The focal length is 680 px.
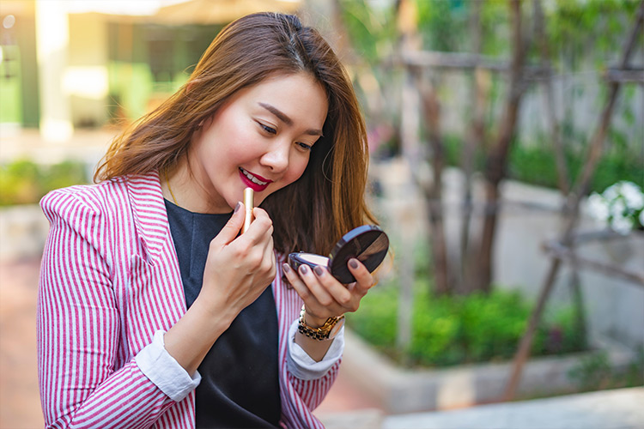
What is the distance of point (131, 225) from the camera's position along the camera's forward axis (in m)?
1.21

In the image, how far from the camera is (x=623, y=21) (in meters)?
4.60

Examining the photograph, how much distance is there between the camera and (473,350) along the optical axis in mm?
3879

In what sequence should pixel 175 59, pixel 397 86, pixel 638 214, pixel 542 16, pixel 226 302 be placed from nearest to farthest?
pixel 226 302
pixel 638 214
pixel 542 16
pixel 397 86
pixel 175 59

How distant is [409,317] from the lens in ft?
12.4

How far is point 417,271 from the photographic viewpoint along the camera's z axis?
5844 mm

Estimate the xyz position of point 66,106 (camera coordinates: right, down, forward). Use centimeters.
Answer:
(-491, -207, 1301)

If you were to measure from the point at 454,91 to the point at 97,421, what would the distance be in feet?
21.1

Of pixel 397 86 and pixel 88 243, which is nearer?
pixel 88 243

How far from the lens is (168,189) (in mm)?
1339

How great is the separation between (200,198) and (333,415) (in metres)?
1.46

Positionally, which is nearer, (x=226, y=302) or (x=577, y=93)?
(x=226, y=302)

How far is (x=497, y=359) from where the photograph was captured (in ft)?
12.8

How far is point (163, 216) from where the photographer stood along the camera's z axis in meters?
1.26

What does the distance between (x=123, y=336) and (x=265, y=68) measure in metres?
0.54

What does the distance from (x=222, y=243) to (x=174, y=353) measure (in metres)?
0.19

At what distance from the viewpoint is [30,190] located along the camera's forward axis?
6824 mm

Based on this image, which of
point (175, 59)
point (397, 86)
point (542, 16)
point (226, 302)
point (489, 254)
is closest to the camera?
point (226, 302)

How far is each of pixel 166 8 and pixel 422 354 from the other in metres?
7.03

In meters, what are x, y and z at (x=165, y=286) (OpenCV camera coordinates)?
(-0.28, 0.13, 1.21)

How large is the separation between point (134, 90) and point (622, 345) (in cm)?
1177

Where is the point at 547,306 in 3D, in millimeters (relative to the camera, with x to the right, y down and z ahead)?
(1535, 629, 4605)

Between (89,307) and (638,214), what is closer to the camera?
(89,307)
